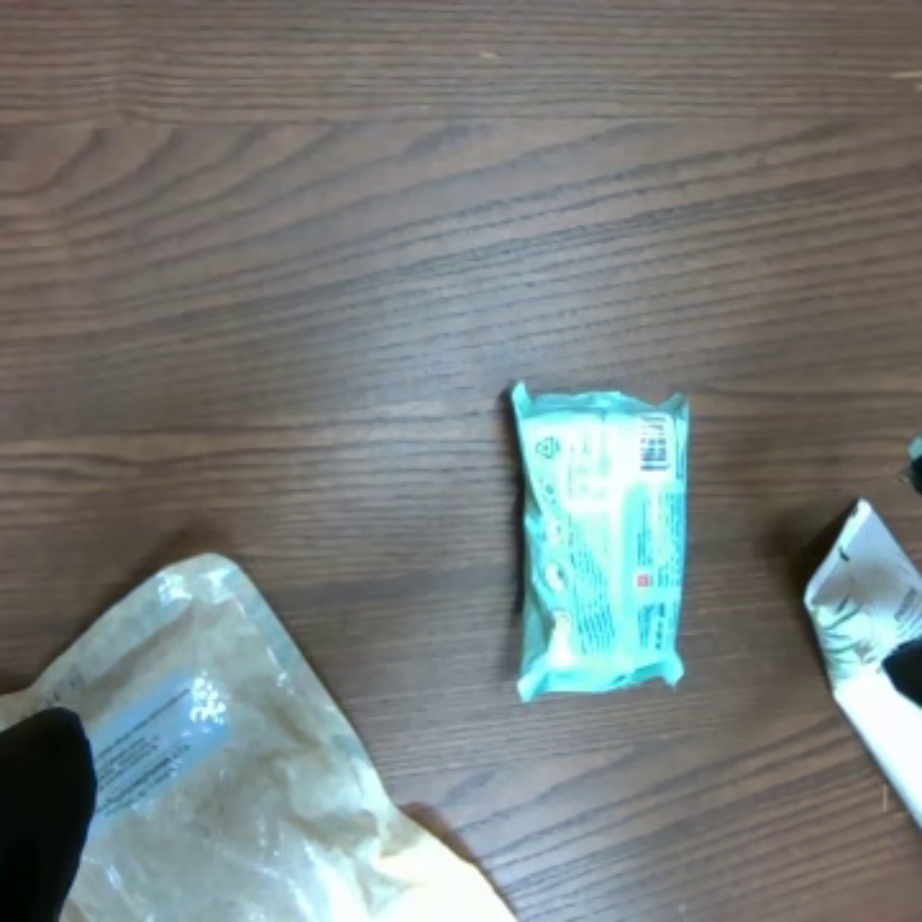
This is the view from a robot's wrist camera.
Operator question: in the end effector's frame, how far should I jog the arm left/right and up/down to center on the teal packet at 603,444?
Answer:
right 1.5 in, down 2.9 in
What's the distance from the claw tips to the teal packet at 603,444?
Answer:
10.2 in
